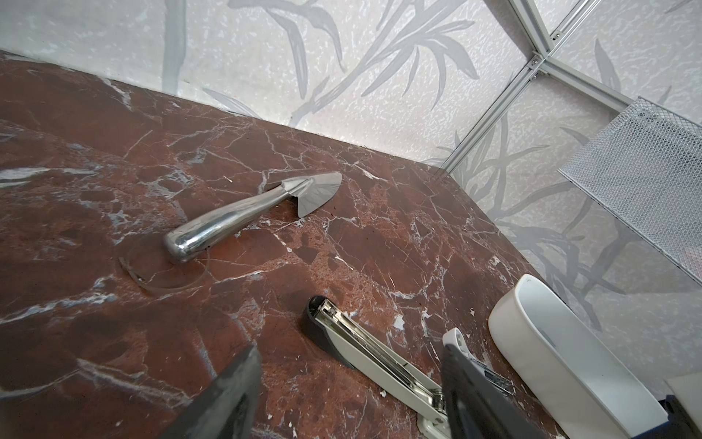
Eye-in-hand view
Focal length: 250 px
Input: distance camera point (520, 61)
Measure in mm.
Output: 689 millimeters.
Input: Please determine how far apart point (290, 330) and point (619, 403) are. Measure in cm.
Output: 50.3 centimeters.
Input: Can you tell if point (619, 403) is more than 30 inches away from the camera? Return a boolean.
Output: False
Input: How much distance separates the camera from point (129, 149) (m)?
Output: 0.254 meters.
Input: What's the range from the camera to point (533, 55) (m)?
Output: 0.689 meters.
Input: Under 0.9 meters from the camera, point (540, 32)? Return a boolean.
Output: True
